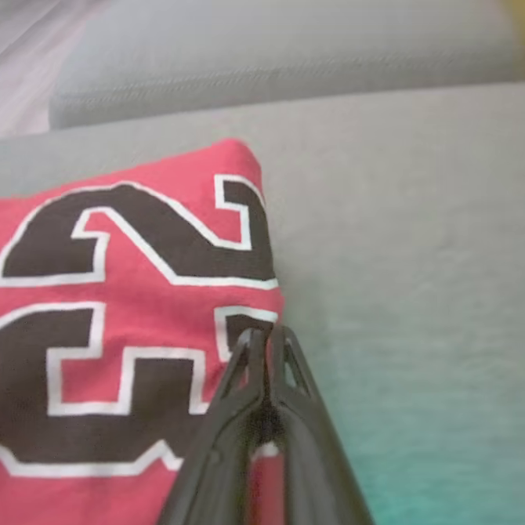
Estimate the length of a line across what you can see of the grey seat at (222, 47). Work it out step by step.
Actual size ≈ 48.8 cm
Endpoints: (64, 64), (509, 18)
Size in the image = √((509 - 64)² + (64 - 18)²) = 447 px
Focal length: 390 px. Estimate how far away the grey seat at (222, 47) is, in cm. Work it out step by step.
Distance = focal length · actual size / size in the image = 390 · 48.8 / 447 = 42.6 cm
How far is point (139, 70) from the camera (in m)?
0.407
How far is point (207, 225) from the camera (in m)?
0.107
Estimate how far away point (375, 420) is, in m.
0.120
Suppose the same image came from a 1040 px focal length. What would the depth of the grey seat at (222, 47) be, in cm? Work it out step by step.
Distance = focal length · actual size / size in the image = 1040 · 48.8 / 447 = 113.5 cm
